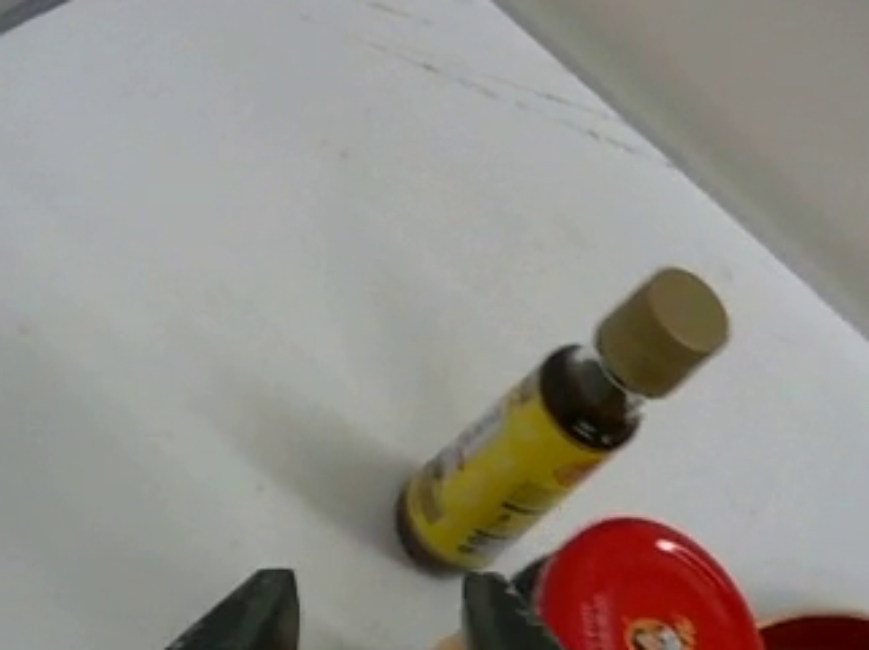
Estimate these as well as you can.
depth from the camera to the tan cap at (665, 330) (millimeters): 280
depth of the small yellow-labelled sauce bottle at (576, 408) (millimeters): 311
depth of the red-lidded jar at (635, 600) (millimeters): 254
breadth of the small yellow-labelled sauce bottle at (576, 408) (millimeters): 34
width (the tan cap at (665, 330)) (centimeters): 3.6
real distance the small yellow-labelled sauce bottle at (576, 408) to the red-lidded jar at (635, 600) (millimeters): 76
